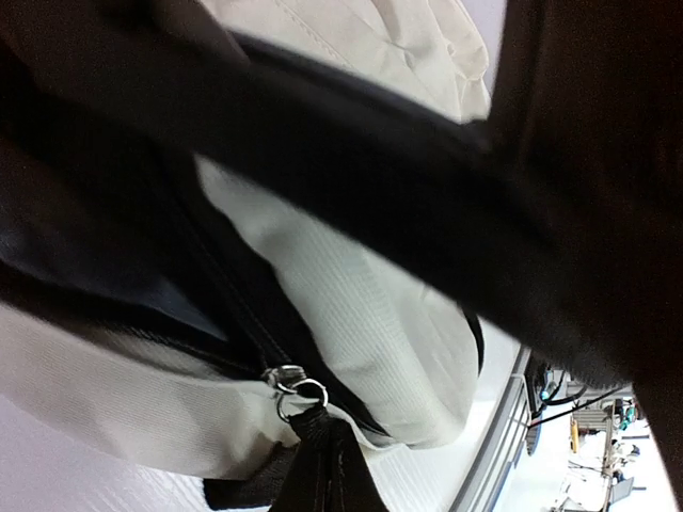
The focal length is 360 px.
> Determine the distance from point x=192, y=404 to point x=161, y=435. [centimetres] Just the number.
1.8
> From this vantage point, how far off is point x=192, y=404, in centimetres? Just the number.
11.5
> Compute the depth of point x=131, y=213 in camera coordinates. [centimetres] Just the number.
9.9
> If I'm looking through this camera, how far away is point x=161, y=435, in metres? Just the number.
0.110
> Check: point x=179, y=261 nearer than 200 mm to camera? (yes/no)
Yes
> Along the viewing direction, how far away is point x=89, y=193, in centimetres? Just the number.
9.1
